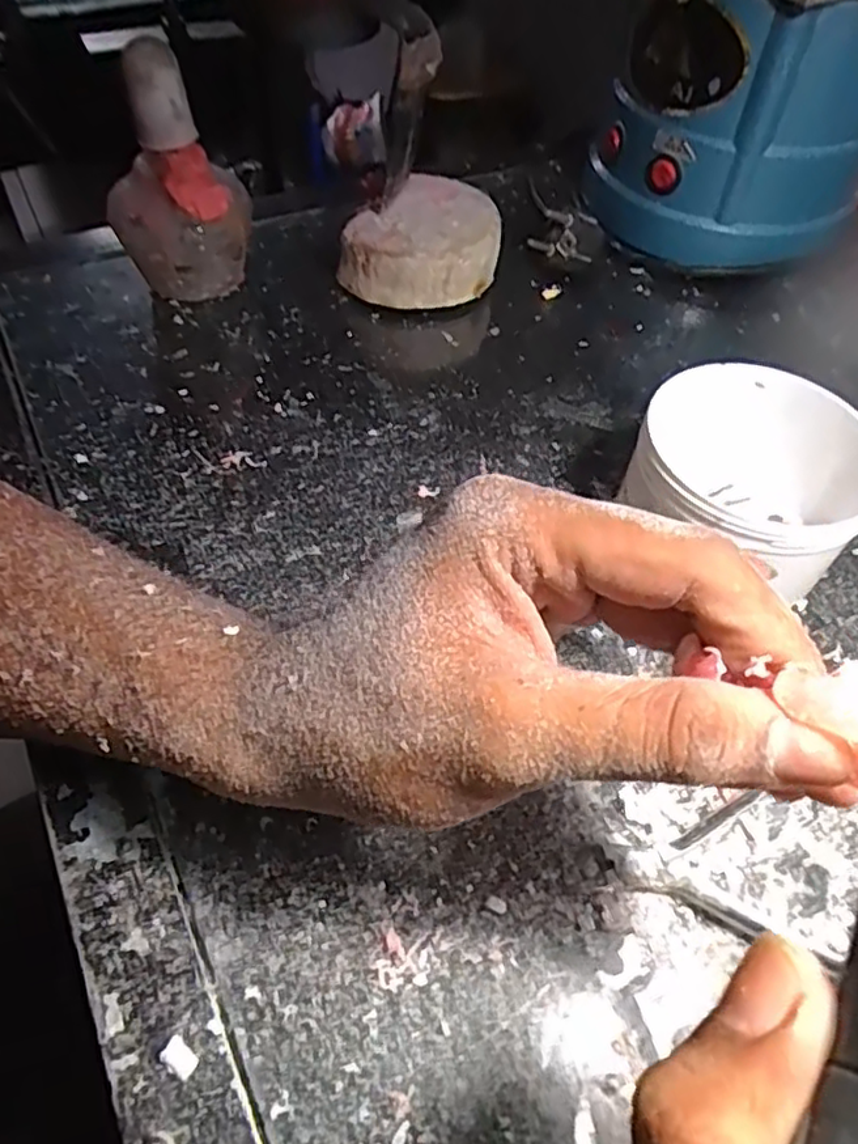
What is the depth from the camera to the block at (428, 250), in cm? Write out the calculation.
Edge pixels: (340, 242), (501, 242)
Physical size across the line of sight ~ 9.4 cm
Apparent size = 501 - 340 = 161 px
Focal length ~ 750 px
Depth = focal length * physical size / apparent size = 750 * 9.4 / 161 = 43.8 cm
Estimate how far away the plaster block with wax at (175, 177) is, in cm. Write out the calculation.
Edge pixels: (122, 51), (243, 281)
Physical size across the line of sight ~ 13.6 cm
Apparent size = sqrt((243 - 122)**2 + (281 - 51)**2) = 260 px
Depth = focal length * physical size / apparent size = 750 * 13.6 / 260 = 39.2 cm
